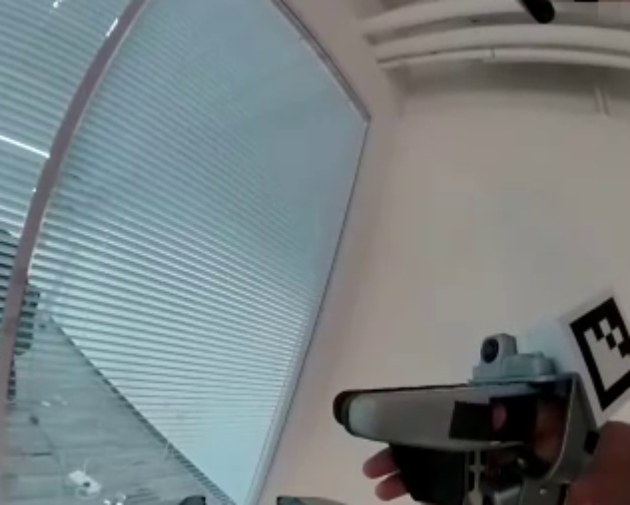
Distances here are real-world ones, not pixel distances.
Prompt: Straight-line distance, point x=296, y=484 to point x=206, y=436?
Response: Around 69.3 centimeters, point to point.

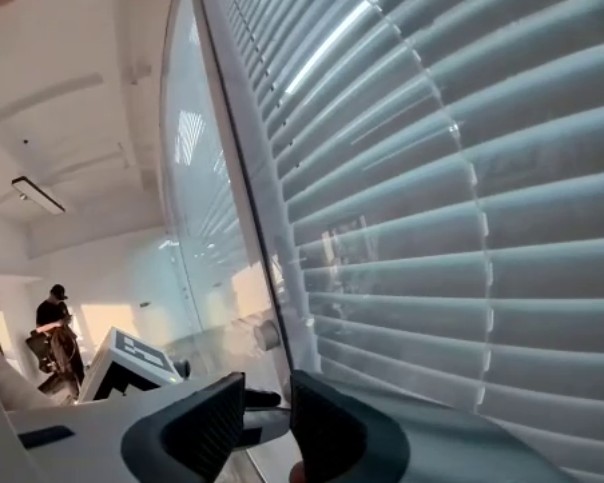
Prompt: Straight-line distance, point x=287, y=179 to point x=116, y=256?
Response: Around 444.5 centimeters, point to point.

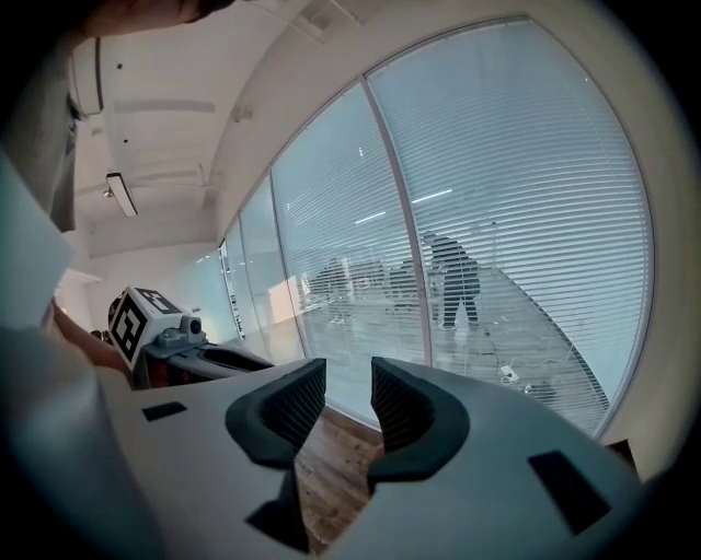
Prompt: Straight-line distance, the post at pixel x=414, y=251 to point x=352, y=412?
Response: Around 138.4 centimeters, point to point.

